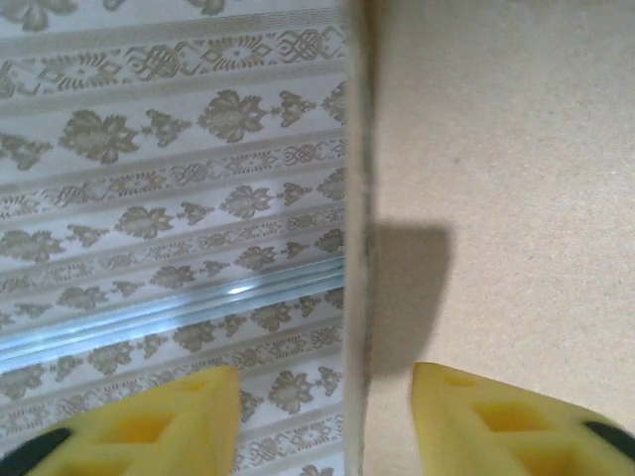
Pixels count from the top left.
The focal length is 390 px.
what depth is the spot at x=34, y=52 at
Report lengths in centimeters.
From where the picture was taken, the spot at x=34, y=52 is about 30.8 cm away.
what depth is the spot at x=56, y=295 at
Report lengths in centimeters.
From where the picture was taken, the spot at x=56, y=295 is about 56.4 cm away.
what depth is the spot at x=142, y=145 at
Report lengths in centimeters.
From where the picture was taken, the spot at x=142, y=145 is about 40.7 cm away.
